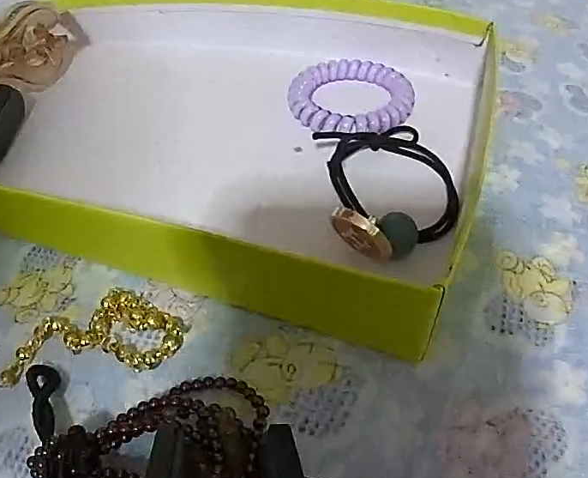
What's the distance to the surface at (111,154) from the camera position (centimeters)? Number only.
20.6
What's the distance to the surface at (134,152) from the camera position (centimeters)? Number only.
20.5
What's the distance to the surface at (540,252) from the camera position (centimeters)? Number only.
16.1
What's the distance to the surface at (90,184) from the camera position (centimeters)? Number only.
19.4
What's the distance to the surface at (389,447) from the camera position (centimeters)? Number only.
12.2
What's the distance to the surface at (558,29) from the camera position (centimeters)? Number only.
27.3
